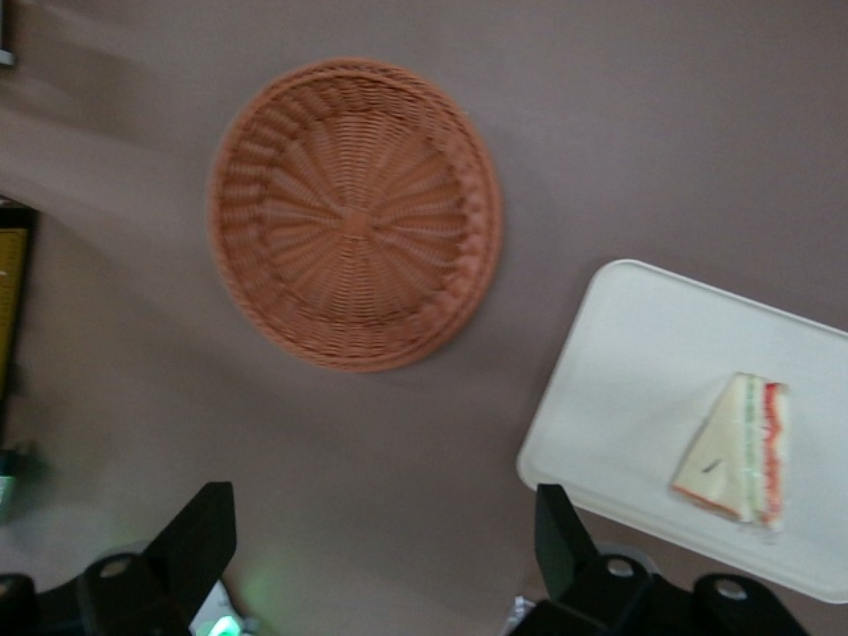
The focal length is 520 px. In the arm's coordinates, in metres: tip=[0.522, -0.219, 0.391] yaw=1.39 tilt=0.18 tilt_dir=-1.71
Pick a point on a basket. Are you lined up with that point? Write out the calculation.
Basket: pixel (355, 213)
Going straight down, the gripper lands at: (479, 311)
Gap right in the image: about -0.124 m
Gap up in the image: about 0.101 m
Image right, in the arm's axes = (cos(yaw), sin(yaw)) = (cos(1.39), sin(1.39)) = (0.180, 0.984)
Image up, in the arm's axes = (-sin(yaw), cos(yaw)) = (-0.984, 0.180)
Move = gap right * image right + gap up * image up = -0.124 * (0.180, 0.984) + 0.101 * (-0.984, 0.180) = (-0.122, -0.104) m
Goal = tip + move = (0.522, -0.219) + (-0.122, -0.104) = (0.400, -0.323) m
Length of the move = sqrt((-0.122)^2 + (-0.104)^2) = 0.160 m
Lined up (within 0.02 m)? 0.160 >= 0.02, so no
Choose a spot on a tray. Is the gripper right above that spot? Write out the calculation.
Tray: pixel (636, 359)
Going straight down, the gripper lands at: (479, 311)
Gap right in the image: about 0.160 m
Gap up in the image: about -0.047 m
Image right, in the arm's axes = (cos(yaw), sin(yaw)) = (cos(1.39), sin(1.39)) = (0.180, 0.984)
Image up, in the arm's axes = (-sin(yaw), cos(yaw)) = (-0.984, 0.180)
Move = gap right * image right + gap up * image up = 0.160 * (0.180, 0.984) + (-0.047) * (-0.984, 0.180) = (0.075, 0.149) m
Goal = tip + move = (0.522, -0.219) + (0.075, 0.149) = (0.597, -0.070) m
Length of the move = sqrt(0.075^2 + 0.149^2) = 0.167 m
Lined up (within 0.02 m)? 0.167 >= 0.02, so no
